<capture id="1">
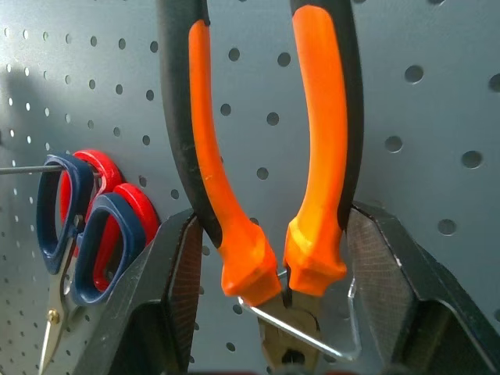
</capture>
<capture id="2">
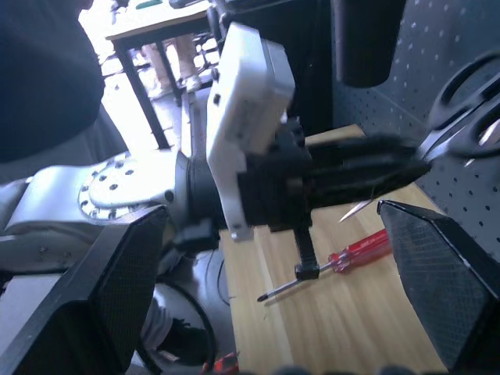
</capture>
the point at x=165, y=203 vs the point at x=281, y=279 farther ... the point at x=281, y=279
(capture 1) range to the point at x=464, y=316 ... 0.058 m
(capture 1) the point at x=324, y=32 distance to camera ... 0.068 m
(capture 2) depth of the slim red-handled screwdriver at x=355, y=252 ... 0.359 m
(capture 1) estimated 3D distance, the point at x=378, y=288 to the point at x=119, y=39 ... 0.180 m
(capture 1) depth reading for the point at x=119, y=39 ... 0.173 m
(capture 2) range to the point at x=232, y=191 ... 0.155 m
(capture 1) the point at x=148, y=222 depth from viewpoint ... 0.172 m
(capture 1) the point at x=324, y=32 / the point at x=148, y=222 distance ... 0.138 m
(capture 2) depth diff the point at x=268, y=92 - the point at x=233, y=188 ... -0.035 m
